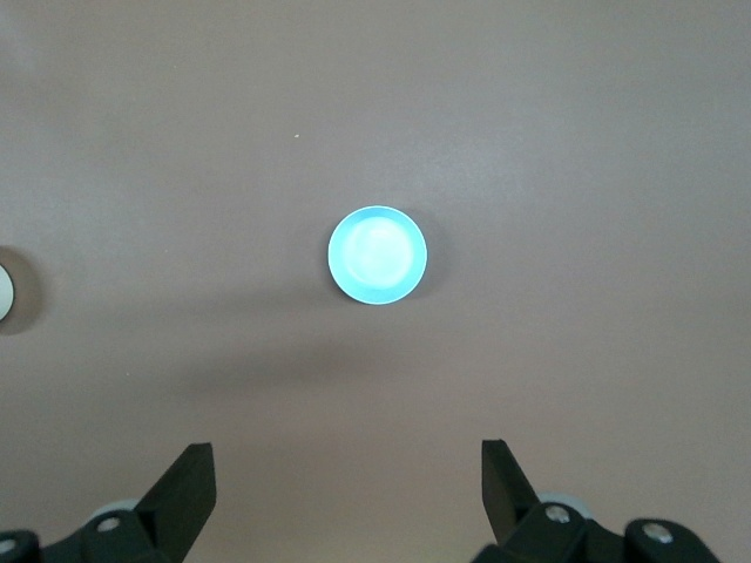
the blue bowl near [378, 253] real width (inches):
4.9
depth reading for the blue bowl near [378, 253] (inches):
23.3
